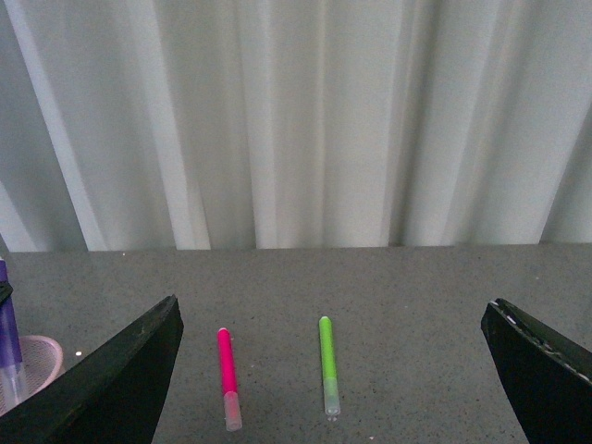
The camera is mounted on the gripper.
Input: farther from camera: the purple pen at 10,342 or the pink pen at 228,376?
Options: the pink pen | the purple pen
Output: the pink pen
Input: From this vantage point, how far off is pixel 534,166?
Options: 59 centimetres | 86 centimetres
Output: 59 centimetres
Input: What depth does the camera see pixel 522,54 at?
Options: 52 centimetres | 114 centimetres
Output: 52 centimetres
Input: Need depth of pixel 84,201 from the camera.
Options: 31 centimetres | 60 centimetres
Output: 60 centimetres
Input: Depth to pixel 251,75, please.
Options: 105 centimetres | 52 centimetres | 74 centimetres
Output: 52 centimetres
